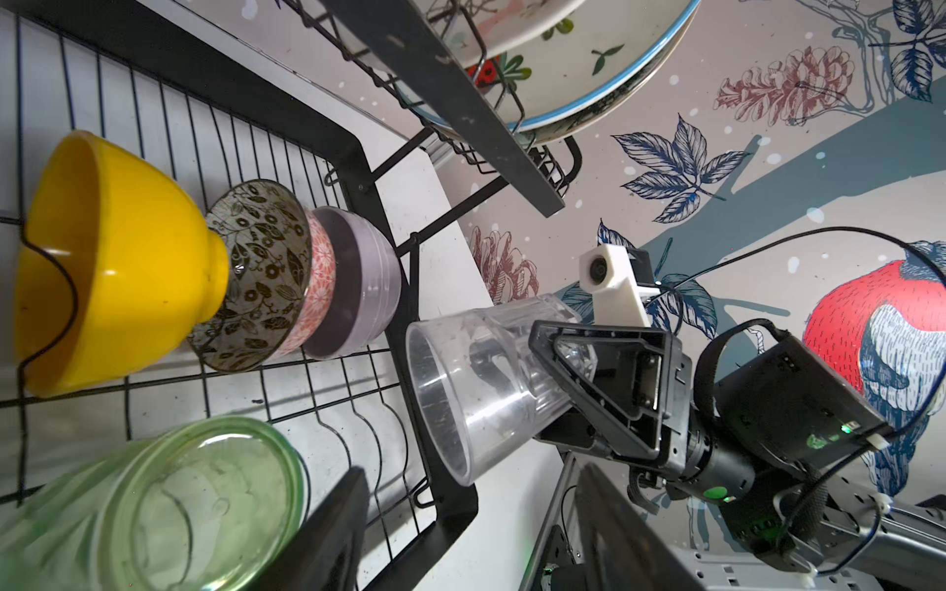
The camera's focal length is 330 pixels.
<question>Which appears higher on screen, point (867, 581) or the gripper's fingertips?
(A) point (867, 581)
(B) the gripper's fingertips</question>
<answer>(B) the gripper's fingertips</answer>
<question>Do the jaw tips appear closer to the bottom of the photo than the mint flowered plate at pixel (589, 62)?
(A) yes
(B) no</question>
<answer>(A) yes</answer>
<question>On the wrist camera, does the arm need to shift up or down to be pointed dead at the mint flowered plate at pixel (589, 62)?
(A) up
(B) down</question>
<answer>(A) up</answer>
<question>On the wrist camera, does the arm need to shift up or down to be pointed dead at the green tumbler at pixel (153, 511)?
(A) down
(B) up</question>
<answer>(A) down</answer>
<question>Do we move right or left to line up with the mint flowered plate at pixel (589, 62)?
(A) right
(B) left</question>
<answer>(A) right</answer>
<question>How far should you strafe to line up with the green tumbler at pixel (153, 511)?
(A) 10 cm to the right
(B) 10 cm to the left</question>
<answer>(B) 10 cm to the left</answer>
